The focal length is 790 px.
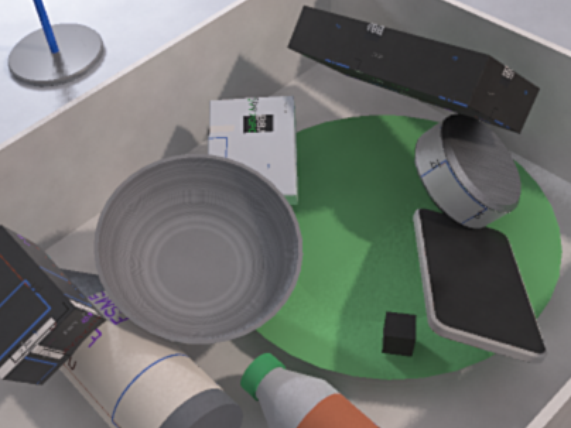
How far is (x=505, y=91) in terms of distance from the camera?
55.9 cm

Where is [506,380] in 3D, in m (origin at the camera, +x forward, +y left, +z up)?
(0.548, -0.151, -0.114)

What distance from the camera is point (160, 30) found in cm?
85.2

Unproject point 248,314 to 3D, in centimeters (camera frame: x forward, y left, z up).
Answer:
(54.7, 2.6, -7.0)

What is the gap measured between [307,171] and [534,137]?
190mm

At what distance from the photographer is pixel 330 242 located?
0.632m

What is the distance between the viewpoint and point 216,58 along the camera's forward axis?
0.679 metres

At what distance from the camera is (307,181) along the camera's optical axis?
0.673 m

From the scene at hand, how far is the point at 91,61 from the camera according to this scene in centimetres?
81.0

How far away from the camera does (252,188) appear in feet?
1.897

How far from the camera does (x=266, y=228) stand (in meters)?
0.579

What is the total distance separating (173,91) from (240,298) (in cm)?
20.2

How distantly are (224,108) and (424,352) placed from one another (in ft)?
0.842

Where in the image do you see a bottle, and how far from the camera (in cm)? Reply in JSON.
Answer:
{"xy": [151, 394], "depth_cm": 48.0}

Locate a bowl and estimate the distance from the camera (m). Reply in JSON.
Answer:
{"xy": [198, 249], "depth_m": 0.578}

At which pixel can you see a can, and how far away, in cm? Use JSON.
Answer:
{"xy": [467, 171], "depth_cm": 56.9}

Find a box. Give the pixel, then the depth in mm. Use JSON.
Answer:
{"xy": [416, 67], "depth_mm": 563}
